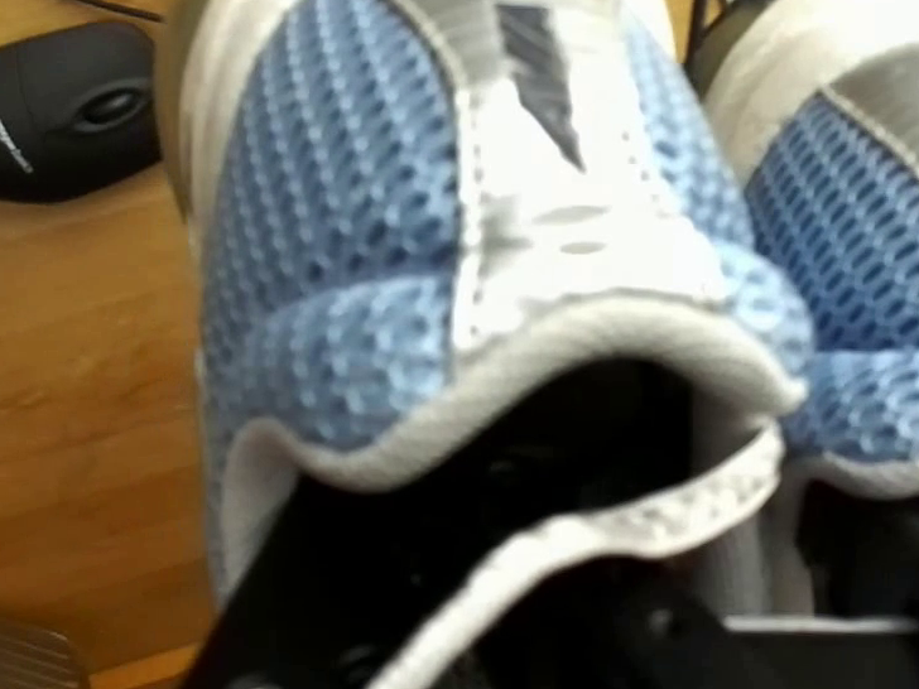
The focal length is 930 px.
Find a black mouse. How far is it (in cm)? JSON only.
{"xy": [22, 121], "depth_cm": 34.0}
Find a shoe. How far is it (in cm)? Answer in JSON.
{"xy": [901, 71], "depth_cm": 14.1}
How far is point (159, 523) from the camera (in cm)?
49.4
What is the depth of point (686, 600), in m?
0.092
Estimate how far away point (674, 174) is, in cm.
10.5
